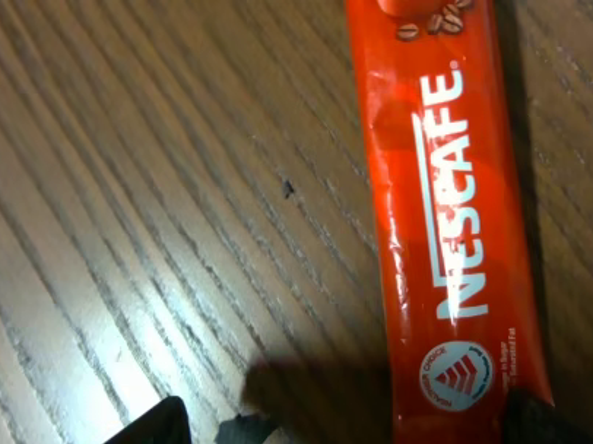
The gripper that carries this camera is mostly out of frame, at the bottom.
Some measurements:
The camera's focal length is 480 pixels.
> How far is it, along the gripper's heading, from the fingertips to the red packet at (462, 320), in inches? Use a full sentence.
Measured along the approach axis, the fingertips are short of the red packet at (462, 320) by 0.3 in.
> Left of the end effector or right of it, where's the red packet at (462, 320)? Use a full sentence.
With the gripper as reference, the red packet at (462, 320) sits to the right.
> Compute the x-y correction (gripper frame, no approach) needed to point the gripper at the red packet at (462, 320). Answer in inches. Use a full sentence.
In the end effector's frame, pointing the fingers straight at the red packet at (462, 320) calls for a shift of 1.0 in to the right and 0.9 in up.
